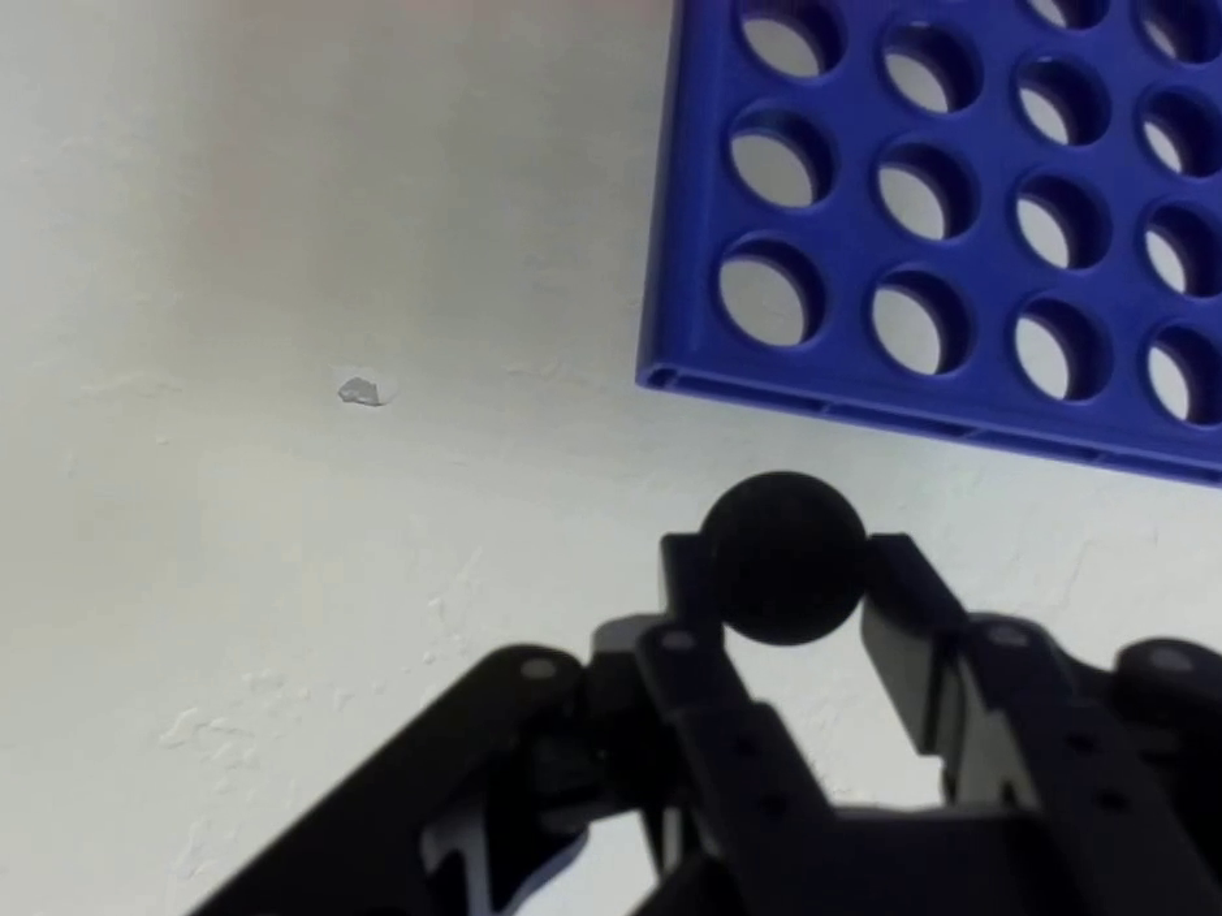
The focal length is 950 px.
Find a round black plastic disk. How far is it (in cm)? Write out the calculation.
Location: (782, 560)
Edge pixels: (770, 472), (805, 643)
Apparent size = sqrt((805 - 770)^2 + (643 - 472)^2) = 175 px
Real size ≈ 3.1 cm
Depth = focal length * real size / apparent size = 950 * 3.1 / 175 = 16.8 cm
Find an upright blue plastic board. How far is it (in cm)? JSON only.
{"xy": [996, 269], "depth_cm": 20.5}
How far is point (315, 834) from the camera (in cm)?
9.0
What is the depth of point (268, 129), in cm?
29.7
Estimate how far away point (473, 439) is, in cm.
29.9
